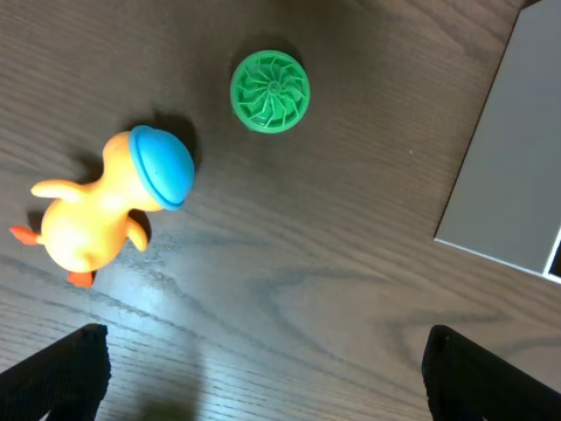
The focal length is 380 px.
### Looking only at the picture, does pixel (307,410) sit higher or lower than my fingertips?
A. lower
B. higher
A.

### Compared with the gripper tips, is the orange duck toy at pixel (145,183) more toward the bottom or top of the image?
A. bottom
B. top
B.

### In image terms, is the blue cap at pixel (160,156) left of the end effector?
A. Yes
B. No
A.

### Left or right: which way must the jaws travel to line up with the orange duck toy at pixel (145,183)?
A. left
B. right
A.

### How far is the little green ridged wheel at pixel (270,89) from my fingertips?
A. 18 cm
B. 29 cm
A.

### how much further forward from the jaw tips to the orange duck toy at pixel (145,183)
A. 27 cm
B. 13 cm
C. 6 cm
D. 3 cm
B.

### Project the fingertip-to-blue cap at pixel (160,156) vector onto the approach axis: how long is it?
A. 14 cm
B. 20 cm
A.

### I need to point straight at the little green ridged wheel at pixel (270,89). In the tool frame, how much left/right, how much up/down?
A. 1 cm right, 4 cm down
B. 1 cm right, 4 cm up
B.

